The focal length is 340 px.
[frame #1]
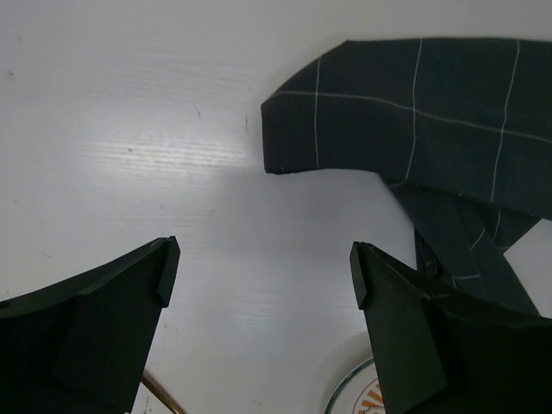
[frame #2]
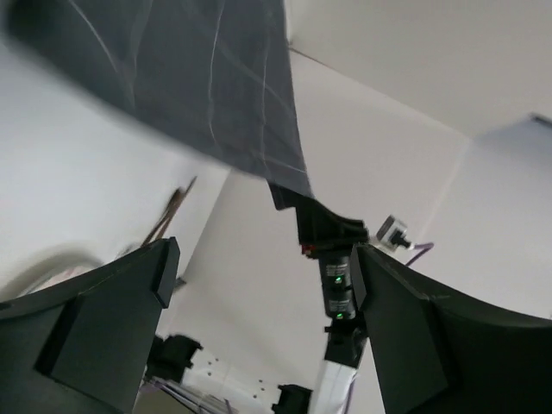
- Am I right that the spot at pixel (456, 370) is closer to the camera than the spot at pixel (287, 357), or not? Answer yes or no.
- Yes.
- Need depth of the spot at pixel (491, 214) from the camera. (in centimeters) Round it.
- Roughly 90 cm.
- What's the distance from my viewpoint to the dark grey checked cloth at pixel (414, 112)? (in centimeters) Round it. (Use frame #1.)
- Roughly 30 cm.
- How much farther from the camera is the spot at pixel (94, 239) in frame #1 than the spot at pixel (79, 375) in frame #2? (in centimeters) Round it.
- 24 cm.
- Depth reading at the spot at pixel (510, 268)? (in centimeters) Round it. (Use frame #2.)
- Roughly 89 cm.
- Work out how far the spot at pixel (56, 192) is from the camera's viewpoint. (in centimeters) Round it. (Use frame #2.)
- Roughly 32 cm.
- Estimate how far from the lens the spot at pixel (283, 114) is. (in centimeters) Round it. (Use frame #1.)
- Roughly 31 cm.
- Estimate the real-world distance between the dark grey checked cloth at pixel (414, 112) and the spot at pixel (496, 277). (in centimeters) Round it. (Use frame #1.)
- Roughly 18 cm.
